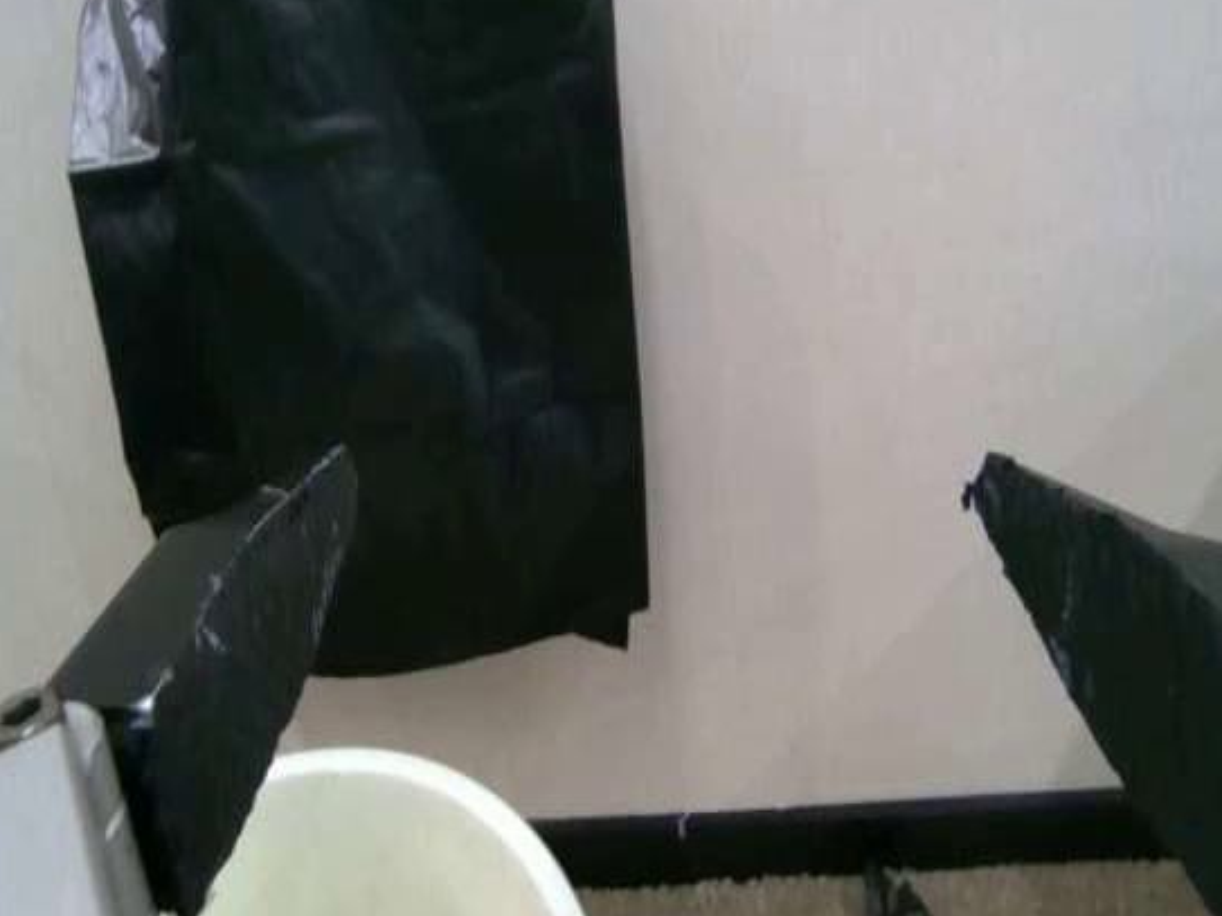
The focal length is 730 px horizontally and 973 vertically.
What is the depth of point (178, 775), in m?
0.072
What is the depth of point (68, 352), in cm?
49.4
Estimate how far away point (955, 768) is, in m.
0.574
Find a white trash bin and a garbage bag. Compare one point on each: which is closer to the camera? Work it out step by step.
White trash bin: at (370, 847), depth ≈ 34.3 cm
Garbage bag: at (349, 136), depth ≈ 38.0 cm
Depths: 34.3 < 38.0
Answer: white trash bin
